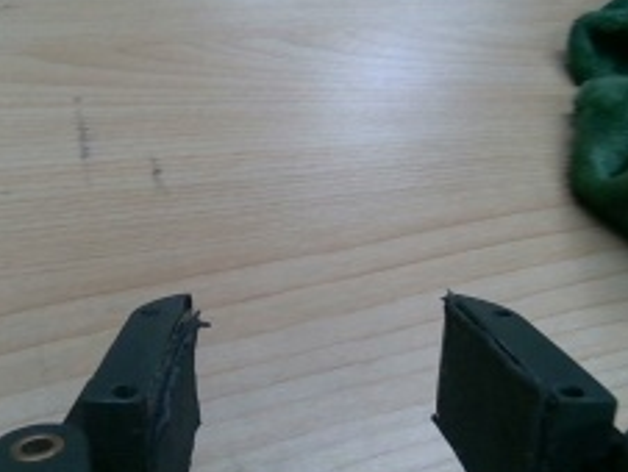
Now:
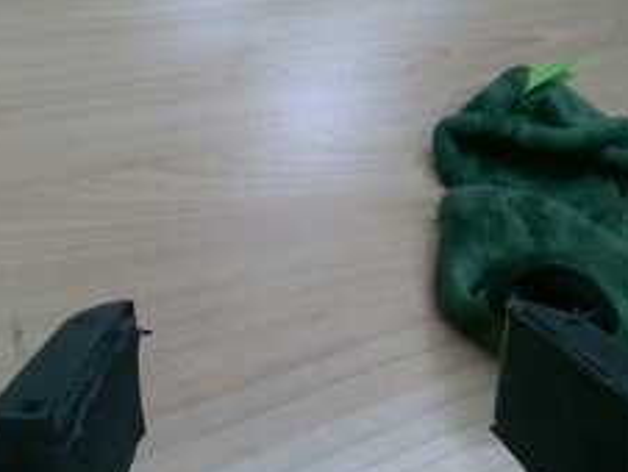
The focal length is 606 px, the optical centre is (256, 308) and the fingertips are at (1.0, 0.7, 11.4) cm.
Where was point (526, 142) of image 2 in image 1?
out of view
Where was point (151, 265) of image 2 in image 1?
[282, 124]
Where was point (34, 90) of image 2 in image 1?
out of view
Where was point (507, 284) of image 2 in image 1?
out of view
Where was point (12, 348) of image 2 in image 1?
[151, 183]
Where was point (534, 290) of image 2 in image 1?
out of view
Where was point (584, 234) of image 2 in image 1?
out of view
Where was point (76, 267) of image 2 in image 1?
[210, 119]
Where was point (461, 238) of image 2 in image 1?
[601, 127]
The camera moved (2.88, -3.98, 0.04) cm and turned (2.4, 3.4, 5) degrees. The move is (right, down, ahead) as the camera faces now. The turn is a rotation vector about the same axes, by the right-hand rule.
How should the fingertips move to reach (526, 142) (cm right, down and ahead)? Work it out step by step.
Match in image 1: out of view, so can't triangulate
Depth ≈ 25.4 cm
Right of the camera = (x - centre x) × depth / focal length = (526 - 256) × 25.4 / 606 = 11.3 cm
Down from the camera = (y - centre y) × depth / focal length = (142 - 308) × 25.4 / 606 = -7.0 cm
Offset = (right, down, depth) - fingertips = (11.3, -7.0, 25.4) - (1.0, 0.7, 11.4) = (10.3, -7.7, 14.0) cm
Would the fingertips close on that exact spot? no
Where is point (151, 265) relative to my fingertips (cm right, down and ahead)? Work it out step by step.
Match in image 1: (282, 124)
Lens distortion: small
Without the rotation = (282, 124) rotated by (-2.4, -3.4, -5) degrees = (231, 151)
Disparity in y = 151 - 265 = -114 px
Pixels from centre = 151 - 308 = -157 px
Depth = (focal length × move down - pixels from centre × move ahead) / disparity = (606 × (-3.98) - (-157) × 0.04) / (-114) = (-2411.88 - (-6.28)) / (-114) = -2405.6 / (-114) = 21.1 cm
Right of the camera = (x - centre x) × depth / focal length = (151 - 256) × 21.1 / 606 = -3.7 cm
Down from the camera = (y - centre y) × depth / focal length = (265 - 308) × 21.1 / 606 = -1.5 cm
Offset = (right, down, depth) - fingertips = (-3.7, -1.5, 21.1) - (1.0, 0.7, 11.4) = (-4.7, -2.2, 9.7) cm
Would the fingertips close on that exact spot? no
